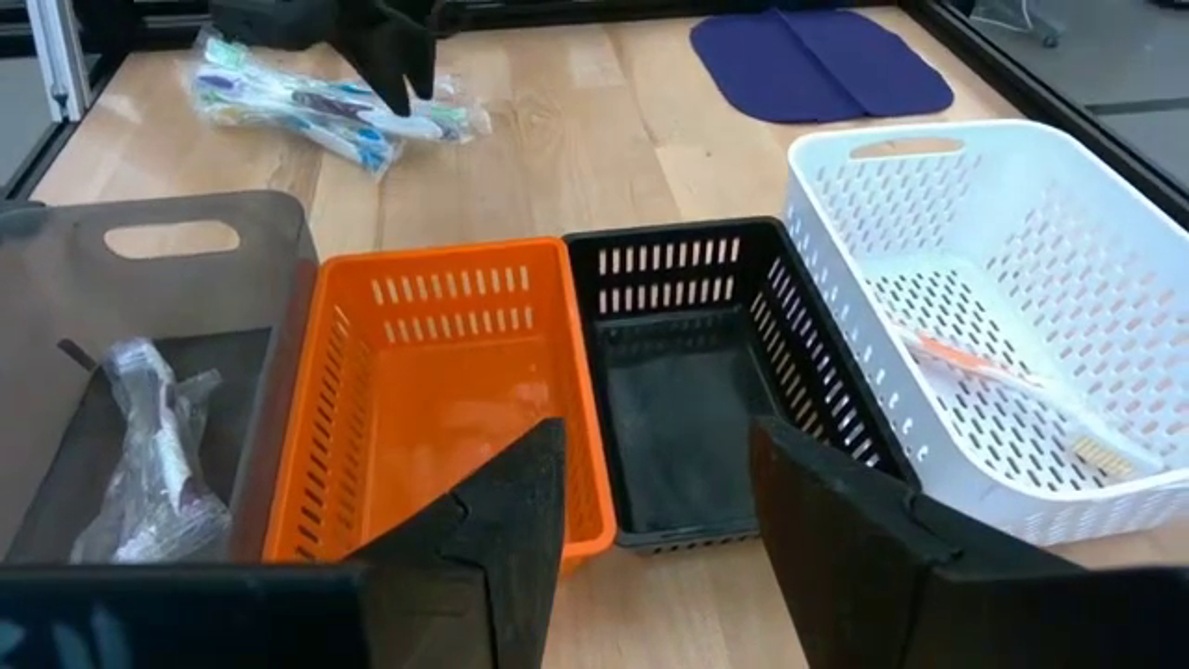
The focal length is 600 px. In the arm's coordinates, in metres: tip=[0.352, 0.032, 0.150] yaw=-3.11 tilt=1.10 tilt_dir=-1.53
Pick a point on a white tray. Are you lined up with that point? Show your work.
White tray: pixel (1041, 207)
Going straight down, the gripper lands at: (637, 656)
Error right in the picture ≈ 0.215 m
Error up in the picture ≈ 0.195 m
Picture right, in the arm's axes = (cos(yaw), sin(yaw)) = (cos(-3.11), sin(-3.11)) = (-1.000, -0.032)
Picture up, in the arm's axes = (-sin(yaw), cos(yaw)) = (0.032, -1.000)
Move = error right × picture right + error up × picture up = 0.215 × (-1.000, -0.032) + 0.195 × (0.032, -1.000) = (-0.209, -0.202) m
Goal = tip + move = (0.352, 0.032) + (-0.209, -0.202) = (0.143, -0.170) m
Length of the move = √((-0.209)² + (-0.202)²) = 0.291 m
Lined up (within 0.02 m)? 0.291 ≥ 0.02, so no
